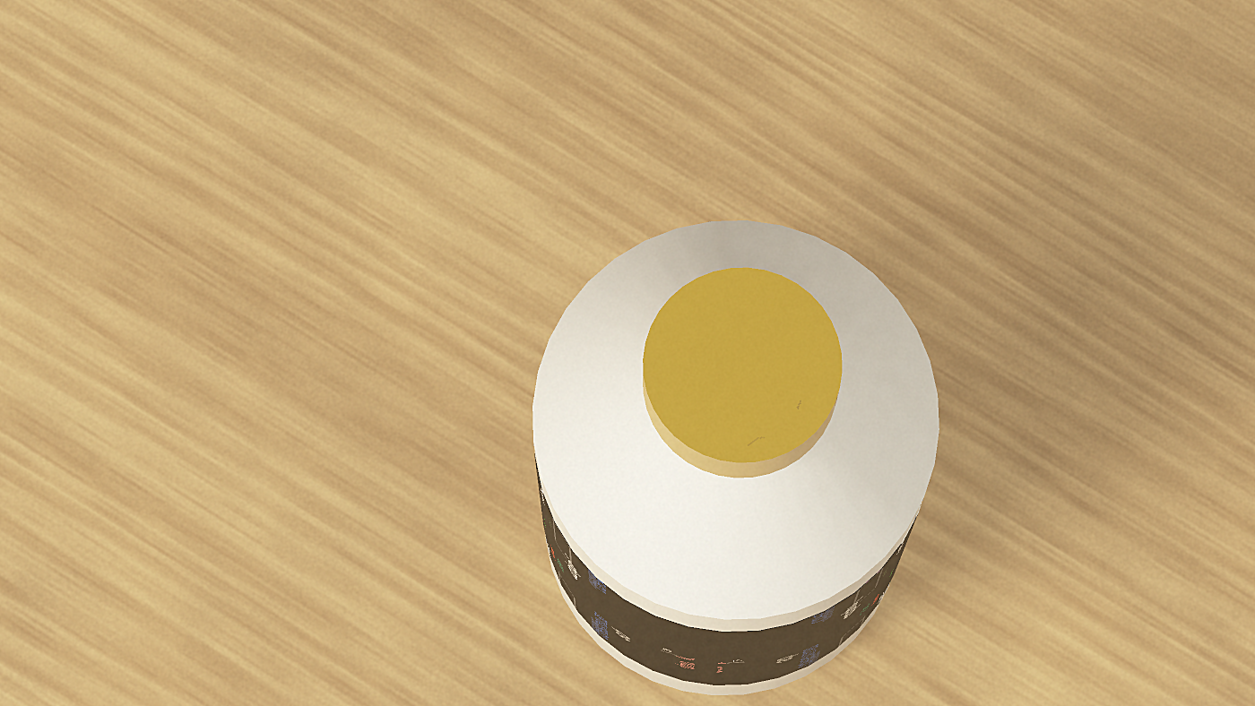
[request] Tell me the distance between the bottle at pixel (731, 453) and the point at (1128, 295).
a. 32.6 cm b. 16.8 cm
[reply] b
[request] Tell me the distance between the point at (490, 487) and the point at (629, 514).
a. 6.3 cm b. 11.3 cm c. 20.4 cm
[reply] b
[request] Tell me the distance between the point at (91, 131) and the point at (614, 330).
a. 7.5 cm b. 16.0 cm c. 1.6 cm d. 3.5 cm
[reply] b
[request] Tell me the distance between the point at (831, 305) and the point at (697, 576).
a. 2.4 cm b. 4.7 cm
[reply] b
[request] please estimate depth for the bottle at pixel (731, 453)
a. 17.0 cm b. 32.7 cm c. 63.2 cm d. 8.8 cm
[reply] c
